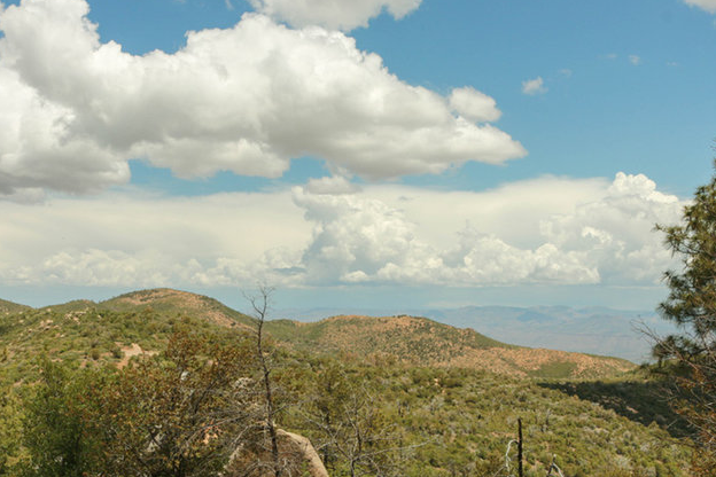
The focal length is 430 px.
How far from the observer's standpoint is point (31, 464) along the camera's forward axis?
16832 millimetres

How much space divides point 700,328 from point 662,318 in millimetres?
15048

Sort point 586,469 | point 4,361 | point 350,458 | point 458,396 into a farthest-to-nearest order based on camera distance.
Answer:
point 458,396
point 4,361
point 586,469
point 350,458

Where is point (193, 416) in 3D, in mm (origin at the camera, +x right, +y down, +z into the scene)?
(-5388, 5906, 14089)

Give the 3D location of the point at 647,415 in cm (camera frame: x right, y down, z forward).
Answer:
(3118, 1915, 4423)

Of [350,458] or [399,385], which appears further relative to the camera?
[399,385]

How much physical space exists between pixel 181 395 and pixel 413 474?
11519 millimetres

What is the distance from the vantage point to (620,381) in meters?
53.7

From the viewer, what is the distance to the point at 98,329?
146 feet

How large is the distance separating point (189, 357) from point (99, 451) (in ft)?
14.4

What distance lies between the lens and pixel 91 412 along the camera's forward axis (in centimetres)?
1561

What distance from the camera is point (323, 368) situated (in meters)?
45.5

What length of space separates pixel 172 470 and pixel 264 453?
3166 millimetres

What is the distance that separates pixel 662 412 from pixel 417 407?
28163mm

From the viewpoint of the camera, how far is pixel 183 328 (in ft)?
56.8

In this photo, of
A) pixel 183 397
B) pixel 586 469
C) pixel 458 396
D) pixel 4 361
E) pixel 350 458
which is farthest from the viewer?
pixel 458 396

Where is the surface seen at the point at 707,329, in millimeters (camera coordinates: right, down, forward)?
(9262, 2440, 10964)

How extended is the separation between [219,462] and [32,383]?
78.7 feet

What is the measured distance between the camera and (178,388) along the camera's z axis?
15.1 m

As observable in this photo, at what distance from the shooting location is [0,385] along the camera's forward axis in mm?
25474

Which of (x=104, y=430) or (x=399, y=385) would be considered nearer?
(x=104, y=430)

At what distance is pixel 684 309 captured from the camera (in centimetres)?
2237
